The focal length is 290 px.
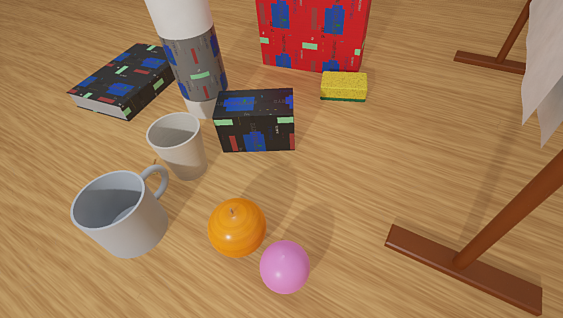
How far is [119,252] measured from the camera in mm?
354

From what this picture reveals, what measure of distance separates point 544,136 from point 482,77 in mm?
354

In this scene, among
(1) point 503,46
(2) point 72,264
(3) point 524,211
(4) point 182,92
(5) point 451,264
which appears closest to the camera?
(3) point 524,211

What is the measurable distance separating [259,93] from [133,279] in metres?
0.307

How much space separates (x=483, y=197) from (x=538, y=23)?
226 millimetres

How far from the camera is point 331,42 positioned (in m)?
0.557

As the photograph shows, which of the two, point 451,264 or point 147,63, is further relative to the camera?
point 147,63

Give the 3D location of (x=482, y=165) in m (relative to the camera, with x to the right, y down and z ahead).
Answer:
(0.301, 0.009, 0.430)

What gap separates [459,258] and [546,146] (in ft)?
0.937

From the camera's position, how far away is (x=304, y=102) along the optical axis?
555 millimetres

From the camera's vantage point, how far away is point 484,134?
1.541 ft

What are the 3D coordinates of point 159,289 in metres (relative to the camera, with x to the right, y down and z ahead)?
(-0.146, 0.156, 0.342)

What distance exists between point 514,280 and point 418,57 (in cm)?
48.2

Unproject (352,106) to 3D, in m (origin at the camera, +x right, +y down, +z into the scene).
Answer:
(0.132, -0.098, 0.537)

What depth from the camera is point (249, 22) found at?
802 mm

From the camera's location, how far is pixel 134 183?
38.2cm

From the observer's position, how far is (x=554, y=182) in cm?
19.8

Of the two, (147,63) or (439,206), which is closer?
(439,206)

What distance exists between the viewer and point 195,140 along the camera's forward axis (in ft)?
1.289

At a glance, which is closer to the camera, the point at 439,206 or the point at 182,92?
the point at 439,206

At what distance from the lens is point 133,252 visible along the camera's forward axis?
0.361 m

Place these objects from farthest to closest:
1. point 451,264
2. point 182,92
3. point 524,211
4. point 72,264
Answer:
point 182,92
point 72,264
point 451,264
point 524,211

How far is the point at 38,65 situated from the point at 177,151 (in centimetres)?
62.2
